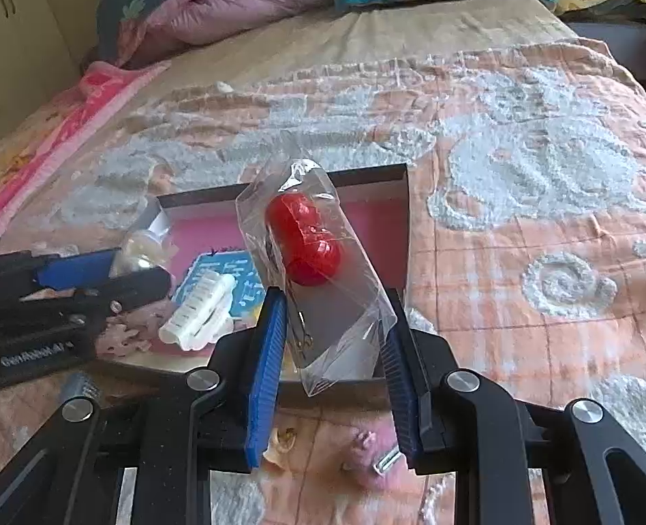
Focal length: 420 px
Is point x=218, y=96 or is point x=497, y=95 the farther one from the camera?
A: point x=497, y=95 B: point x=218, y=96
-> B
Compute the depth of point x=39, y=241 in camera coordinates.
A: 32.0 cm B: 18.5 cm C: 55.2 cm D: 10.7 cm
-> C
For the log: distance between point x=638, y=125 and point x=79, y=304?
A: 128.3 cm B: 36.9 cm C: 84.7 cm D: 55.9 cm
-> D
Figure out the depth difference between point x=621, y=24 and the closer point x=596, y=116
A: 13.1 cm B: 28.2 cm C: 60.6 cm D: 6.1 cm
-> C
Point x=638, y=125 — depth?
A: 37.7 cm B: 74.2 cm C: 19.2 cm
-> A
